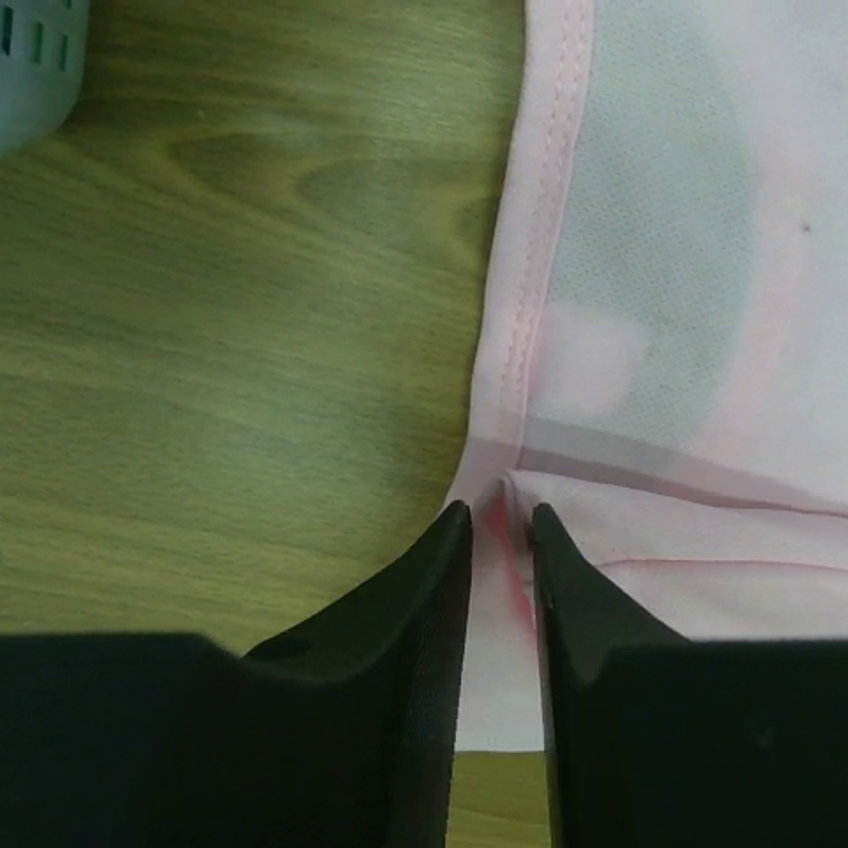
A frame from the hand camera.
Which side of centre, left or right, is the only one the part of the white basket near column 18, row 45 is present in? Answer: left
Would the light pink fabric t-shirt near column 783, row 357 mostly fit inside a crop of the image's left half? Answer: no
